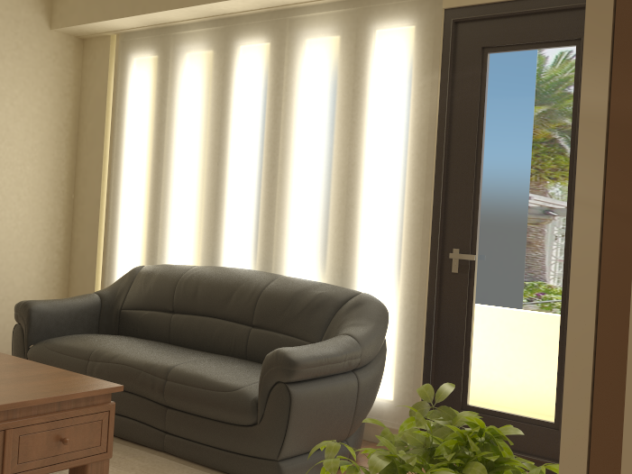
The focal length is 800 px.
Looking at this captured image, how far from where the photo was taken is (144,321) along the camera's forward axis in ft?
17.0

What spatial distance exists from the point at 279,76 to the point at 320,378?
2.13 m

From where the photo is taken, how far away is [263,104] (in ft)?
17.0

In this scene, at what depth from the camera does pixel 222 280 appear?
4.87 metres

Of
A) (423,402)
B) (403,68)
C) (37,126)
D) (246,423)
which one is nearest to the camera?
(423,402)

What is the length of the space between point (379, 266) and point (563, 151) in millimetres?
1228

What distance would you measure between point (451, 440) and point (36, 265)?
5425 millimetres

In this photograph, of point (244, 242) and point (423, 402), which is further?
point (244, 242)

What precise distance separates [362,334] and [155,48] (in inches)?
115

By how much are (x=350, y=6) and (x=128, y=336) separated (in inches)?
97.1

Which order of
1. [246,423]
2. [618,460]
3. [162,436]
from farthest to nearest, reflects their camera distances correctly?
[162,436] > [246,423] > [618,460]

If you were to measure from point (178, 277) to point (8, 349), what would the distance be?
1.86m

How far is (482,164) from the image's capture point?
168 inches

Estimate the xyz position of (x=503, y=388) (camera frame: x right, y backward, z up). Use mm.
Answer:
(982, -4180, -795)

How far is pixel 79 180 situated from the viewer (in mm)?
6422

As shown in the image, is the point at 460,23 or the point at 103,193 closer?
the point at 460,23

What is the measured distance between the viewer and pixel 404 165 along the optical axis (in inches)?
177

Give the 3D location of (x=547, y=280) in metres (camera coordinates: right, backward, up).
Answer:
(1.18, -4.04, -0.22)

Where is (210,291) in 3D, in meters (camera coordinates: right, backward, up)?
(-0.64, -4.87, -0.33)

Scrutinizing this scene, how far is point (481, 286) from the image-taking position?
427 cm

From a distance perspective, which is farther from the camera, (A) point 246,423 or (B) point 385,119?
(B) point 385,119

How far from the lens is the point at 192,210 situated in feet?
18.3

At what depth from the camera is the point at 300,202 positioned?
4971 mm
